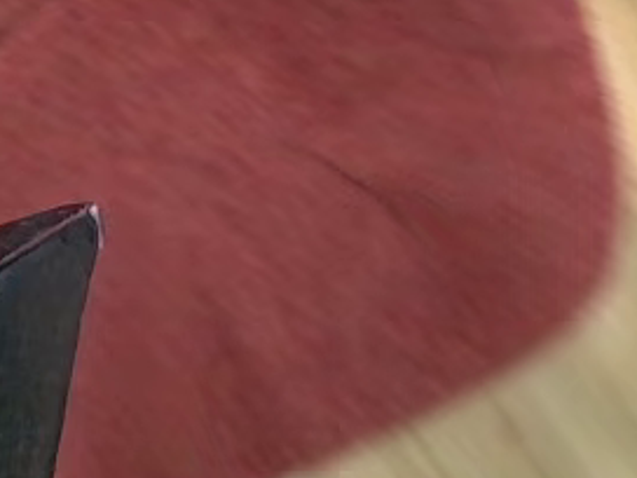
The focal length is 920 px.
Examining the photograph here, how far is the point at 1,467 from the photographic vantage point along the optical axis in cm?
7.8

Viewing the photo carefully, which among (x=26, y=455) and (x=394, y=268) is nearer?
(x=26, y=455)

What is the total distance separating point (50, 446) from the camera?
0.304 feet

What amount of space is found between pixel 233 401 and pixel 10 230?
67 millimetres

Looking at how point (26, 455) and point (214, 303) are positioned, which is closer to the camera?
point (26, 455)

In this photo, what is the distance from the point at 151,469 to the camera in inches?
5.88

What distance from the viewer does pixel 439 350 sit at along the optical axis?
15.3 cm

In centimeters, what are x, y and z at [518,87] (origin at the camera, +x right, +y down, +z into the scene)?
(3.5, -2.6, 15.6)

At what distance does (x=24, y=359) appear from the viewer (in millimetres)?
84

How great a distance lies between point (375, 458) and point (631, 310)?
5.0cm

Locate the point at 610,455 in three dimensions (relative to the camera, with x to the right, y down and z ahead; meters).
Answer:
(0.049, 0.036, 0.157)

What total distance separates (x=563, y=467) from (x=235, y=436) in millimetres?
55

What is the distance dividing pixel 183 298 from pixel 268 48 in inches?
1.71

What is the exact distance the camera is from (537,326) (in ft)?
0.507

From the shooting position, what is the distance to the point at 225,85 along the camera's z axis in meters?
0.152

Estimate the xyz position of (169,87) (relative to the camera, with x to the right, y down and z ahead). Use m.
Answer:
(-0.025, -0.025, 0.151)

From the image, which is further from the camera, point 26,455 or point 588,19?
point 588,19

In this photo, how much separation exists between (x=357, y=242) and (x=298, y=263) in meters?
0.010

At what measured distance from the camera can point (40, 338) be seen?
8.8 cm

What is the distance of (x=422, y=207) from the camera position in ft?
0.496
